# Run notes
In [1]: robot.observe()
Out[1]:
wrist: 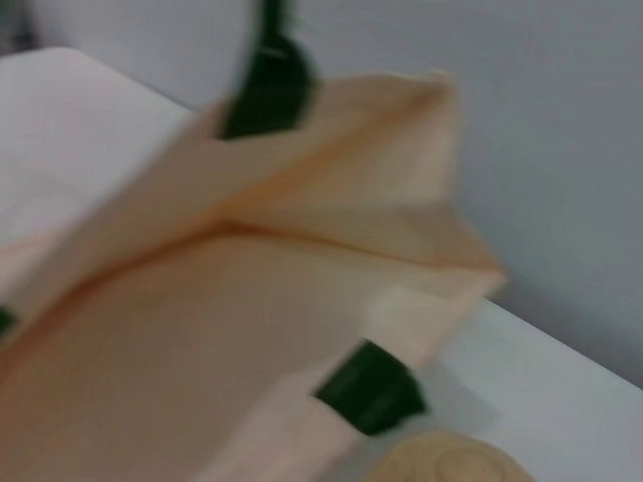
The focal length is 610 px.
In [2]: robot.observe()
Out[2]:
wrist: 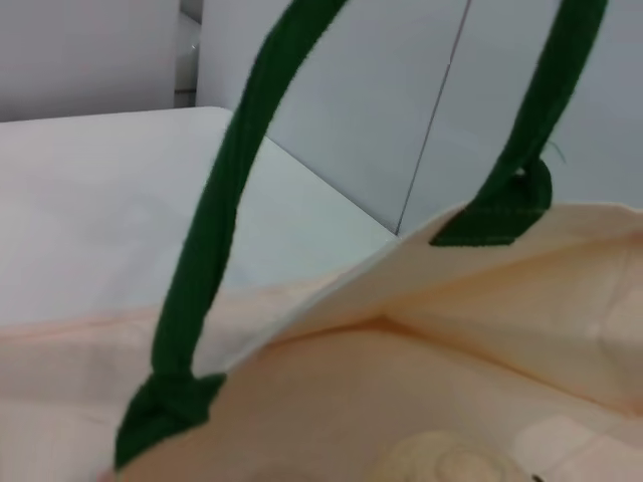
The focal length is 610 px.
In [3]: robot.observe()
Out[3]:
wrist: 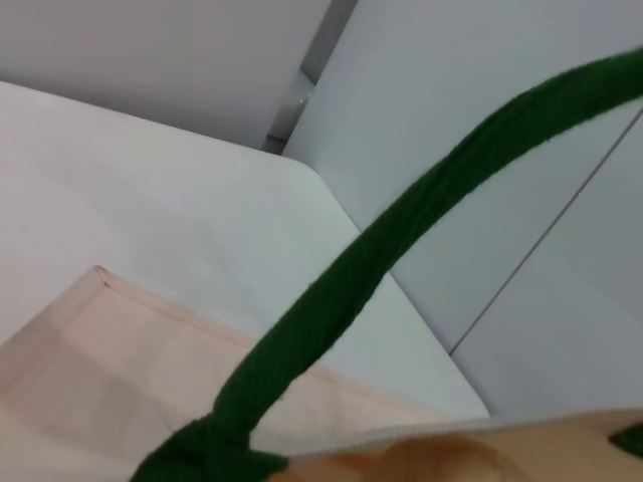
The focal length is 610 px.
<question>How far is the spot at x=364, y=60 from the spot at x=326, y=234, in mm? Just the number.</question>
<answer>236</answer>
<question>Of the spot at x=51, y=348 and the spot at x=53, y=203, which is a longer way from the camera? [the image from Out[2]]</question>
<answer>spot at x=53, y=203</answer>
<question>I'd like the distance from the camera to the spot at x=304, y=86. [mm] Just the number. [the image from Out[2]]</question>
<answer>669</answer>
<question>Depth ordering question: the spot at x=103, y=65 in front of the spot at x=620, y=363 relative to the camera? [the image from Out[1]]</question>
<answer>no</answer>
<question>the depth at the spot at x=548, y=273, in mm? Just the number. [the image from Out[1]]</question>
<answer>433</answer>
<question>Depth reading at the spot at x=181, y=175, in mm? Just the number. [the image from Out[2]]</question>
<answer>608</answer>
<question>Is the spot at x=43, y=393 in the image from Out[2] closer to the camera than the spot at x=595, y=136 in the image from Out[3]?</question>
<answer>yes</answer>
